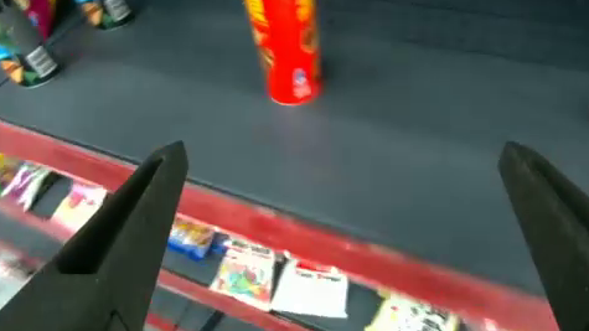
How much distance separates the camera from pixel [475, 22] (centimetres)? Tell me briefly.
Along the camera's viewing axis, pixel [475, 22] is 45.5 centimetres out.

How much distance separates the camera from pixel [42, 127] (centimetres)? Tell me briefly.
Along the camera's viewing axis, pixel [42, 127] is 48.5 centimetres out.

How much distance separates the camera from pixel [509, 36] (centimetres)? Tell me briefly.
Along the camera's viewing axis, pixel [509, 36] is 45.1 centimetres out.

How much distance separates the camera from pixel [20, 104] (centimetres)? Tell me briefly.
Along the camera's viewing axis, pixel [20, 104] is 52.0 centimetres out.

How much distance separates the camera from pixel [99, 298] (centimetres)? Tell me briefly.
Along the camera's viewing axis, pixel [99, 298] is 7.7 centimetres out.

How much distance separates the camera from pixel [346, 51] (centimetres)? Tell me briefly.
Along the camera's viewing axis, pixel [346, 51] is 50.7 centimetres out.

